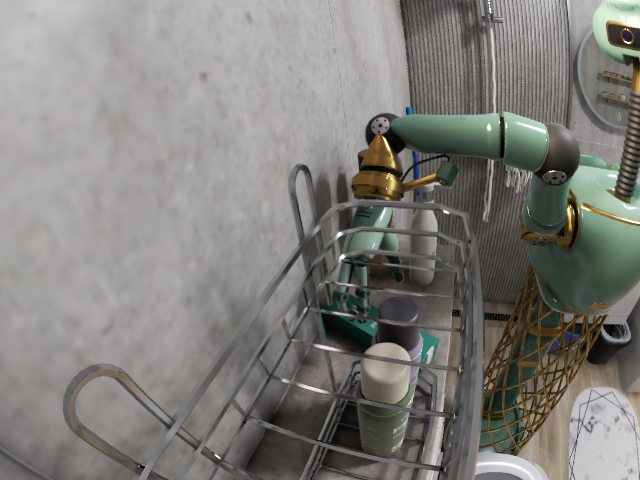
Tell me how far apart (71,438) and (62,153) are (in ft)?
0.516

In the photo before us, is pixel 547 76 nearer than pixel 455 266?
No

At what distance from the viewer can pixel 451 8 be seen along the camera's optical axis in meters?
1.052

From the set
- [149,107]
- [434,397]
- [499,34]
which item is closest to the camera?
[149,107]

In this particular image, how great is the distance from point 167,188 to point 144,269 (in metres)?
0.054

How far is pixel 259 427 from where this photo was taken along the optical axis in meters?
0.301

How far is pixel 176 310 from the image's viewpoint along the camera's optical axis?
0.628 ft

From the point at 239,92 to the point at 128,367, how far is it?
227 mm

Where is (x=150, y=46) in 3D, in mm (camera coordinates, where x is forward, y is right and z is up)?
(141, -106, 121)

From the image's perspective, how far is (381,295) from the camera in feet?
1.600

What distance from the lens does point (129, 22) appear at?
0.399ft

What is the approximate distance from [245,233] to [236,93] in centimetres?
12.3

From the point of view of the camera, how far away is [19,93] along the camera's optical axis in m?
0.077

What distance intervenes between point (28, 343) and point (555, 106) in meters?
1.821

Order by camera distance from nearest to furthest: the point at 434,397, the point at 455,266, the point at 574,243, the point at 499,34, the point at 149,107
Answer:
the point at 149,107 < the point at 455,266 < the point at 434,397 < the point at 574,243 < the point at 499,34

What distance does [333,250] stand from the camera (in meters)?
0.241

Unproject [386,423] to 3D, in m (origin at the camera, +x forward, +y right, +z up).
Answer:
(0.199, 0.051, -0.141)

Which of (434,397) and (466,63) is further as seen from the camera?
(466,63)

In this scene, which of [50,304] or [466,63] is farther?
[466,63]

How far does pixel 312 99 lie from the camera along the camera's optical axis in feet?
1.191

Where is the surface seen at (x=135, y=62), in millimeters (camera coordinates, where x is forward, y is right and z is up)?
(135, -110, 106)

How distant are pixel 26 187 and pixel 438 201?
70.15 inches

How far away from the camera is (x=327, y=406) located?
334 millimetres
